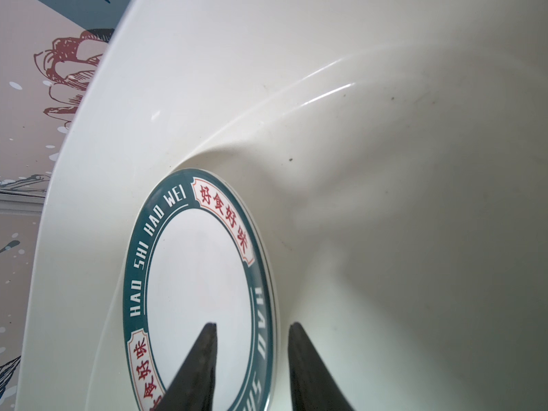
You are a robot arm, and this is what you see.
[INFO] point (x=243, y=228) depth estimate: 12.2 cm
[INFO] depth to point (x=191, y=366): 6.9 cm
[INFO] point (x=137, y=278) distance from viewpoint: 20.6 cm
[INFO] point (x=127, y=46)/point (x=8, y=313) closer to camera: point (x=127, y=46)
